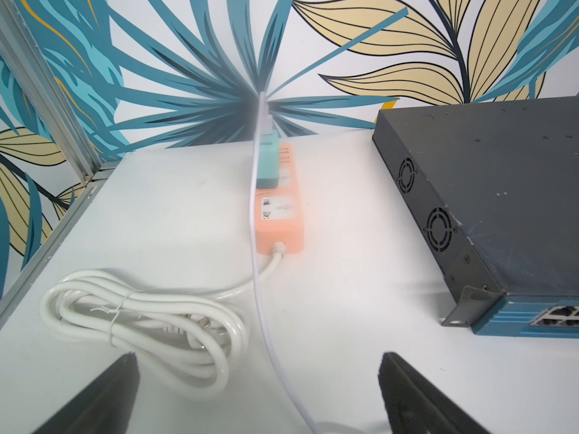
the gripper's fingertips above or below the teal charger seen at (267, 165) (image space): below
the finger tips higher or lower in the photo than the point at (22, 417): higher
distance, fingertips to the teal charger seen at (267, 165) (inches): 7.3
